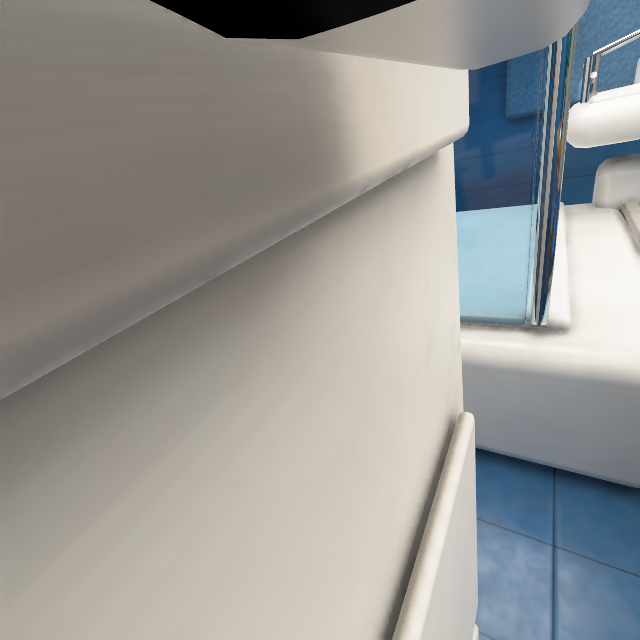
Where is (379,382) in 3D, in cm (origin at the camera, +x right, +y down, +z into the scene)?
(2.4, 2.5, 13.7)

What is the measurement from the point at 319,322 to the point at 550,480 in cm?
119.0

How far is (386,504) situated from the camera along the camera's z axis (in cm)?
15.4

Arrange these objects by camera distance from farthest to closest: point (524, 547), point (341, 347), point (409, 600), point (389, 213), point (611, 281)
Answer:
1. point (611, 281)
2. point (524, 547)
3. point (409, 600)
4. point (389, 213)
5. point (341, 347)

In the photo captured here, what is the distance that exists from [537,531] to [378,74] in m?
1.13

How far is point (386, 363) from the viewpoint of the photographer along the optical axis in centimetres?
14.2

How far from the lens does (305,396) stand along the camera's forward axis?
9.3cm

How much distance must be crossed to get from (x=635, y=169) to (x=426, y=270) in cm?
196.7

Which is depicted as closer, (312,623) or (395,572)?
(312,623)

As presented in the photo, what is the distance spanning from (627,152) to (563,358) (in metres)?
2.00

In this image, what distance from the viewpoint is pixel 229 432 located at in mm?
70

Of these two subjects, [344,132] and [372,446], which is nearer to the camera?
[344,132]

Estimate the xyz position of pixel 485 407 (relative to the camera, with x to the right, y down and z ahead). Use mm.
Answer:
(479, 253, 975)

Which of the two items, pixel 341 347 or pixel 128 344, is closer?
pixel 128 344

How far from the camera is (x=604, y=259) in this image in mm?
1166

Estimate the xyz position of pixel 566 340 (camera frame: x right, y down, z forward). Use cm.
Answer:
(61.9, 5.1, 84.6)

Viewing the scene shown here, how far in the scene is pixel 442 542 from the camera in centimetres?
18.7

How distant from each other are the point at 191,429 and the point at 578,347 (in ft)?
3.27

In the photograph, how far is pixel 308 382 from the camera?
0.09m

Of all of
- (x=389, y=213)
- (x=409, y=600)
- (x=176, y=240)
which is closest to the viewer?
(x=176, y=240)

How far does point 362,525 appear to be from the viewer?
13.2cm

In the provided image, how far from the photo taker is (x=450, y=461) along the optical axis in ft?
0.74

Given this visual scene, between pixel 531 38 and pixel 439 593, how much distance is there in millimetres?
240
